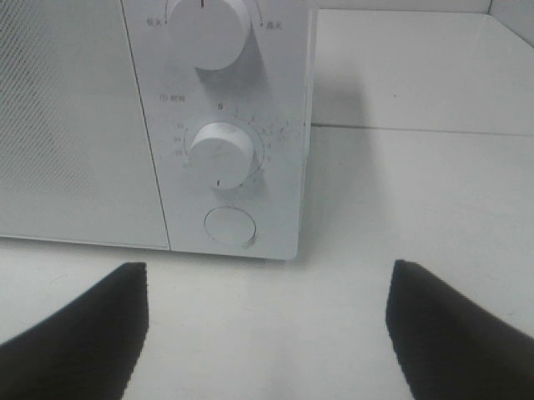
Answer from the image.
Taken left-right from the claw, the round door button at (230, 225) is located 2 cm left.
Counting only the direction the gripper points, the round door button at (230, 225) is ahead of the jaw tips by 16 cm.
